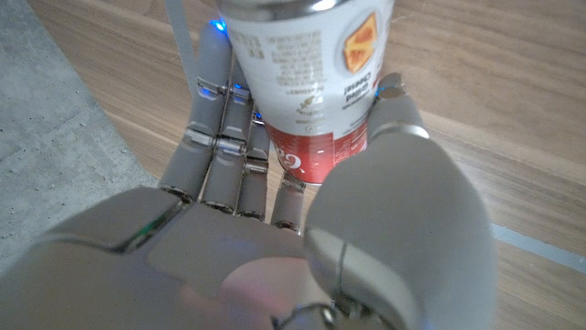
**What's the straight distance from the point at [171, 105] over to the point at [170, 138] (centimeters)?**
7.7 centimeters

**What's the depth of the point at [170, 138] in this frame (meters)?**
0.324 meters

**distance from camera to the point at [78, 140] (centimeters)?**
33.9 centimeters

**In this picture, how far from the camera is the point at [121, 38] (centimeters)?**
21.9 centimeters

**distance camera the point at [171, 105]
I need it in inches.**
10.4 inches

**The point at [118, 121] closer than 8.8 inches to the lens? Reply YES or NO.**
NO

